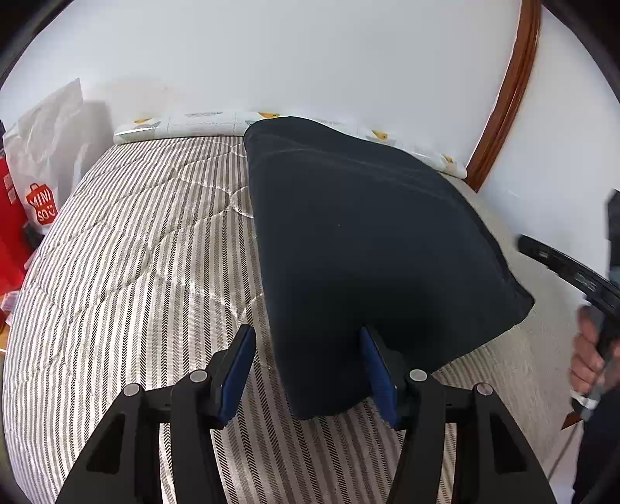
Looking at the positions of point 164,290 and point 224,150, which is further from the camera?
point 224,150

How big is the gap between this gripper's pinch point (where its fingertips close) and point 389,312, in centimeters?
5.0

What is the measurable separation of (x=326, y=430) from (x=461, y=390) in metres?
0.091

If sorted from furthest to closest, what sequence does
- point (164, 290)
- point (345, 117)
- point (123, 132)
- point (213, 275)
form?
point (345, 117), point (123, 132), point (213, 275), point (164, 290)

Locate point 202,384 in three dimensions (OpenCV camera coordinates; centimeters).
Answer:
(-3.6, 4.0, 7.0)

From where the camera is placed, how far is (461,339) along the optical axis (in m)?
0.137

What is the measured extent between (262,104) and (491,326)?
0.500m

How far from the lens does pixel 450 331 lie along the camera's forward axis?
13.7 centimetres

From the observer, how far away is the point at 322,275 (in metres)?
0.140

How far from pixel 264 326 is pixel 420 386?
11.9 cm

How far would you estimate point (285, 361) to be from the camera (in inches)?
4.72

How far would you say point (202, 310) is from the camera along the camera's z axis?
0.160 meters

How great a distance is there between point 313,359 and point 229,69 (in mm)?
484

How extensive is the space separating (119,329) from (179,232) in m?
0.109

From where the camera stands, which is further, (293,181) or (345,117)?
(345,117)

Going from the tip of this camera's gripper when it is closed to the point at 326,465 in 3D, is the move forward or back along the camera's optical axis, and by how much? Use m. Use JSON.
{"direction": "back", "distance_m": 0.023}

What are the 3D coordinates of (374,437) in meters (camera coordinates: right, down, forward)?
(0.044, 0.111, 0.124)

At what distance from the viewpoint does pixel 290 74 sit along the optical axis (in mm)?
351

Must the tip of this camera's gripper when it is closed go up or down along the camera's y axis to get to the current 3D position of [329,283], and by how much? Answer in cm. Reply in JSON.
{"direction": "up", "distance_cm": 2.6}

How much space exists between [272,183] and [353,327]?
13.3 cm

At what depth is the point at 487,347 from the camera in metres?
0.192

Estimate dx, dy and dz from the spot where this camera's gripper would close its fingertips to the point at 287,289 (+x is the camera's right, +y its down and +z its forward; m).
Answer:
(-0.011, -0.023, 0.004)

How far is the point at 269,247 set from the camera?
0.508 ft

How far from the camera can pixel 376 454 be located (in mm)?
116

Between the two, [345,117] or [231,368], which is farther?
[345,117]

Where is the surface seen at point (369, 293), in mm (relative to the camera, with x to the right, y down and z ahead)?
(37, 15, 138)

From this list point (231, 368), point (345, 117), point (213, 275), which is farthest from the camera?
point (345, 117)
